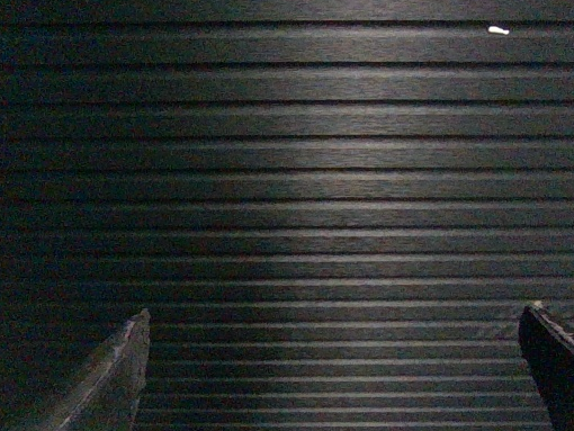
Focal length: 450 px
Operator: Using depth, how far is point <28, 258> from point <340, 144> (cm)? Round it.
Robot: Close to 24 cm.
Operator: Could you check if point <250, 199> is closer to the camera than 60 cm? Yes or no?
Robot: yes
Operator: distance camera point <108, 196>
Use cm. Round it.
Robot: Looks like 31 cm.
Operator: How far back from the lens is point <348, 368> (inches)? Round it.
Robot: Around 16 in.
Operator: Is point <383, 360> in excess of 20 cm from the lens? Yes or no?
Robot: yes
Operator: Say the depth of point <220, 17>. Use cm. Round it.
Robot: That's 26 cm.
